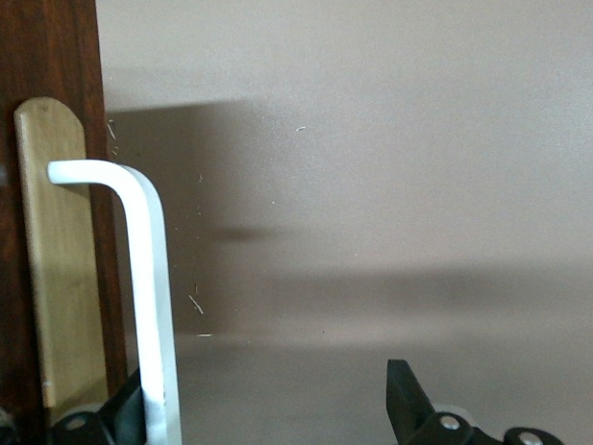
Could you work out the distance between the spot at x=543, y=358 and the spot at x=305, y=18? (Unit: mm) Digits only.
290
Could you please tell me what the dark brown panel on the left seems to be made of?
Wood
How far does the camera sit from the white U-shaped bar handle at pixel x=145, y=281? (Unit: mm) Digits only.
119
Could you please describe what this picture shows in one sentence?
A white bent handle sticks out from a light wooden plate on a dark brown wooden panel, beside a plain greyish surface with shadows and small shavings, with black gripper parts at the bottom edge.
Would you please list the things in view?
White handle, light wooden plate, dark brown panel, grey surface, small shavings, black gripper parts
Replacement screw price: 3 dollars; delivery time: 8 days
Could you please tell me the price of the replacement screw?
3 dollars
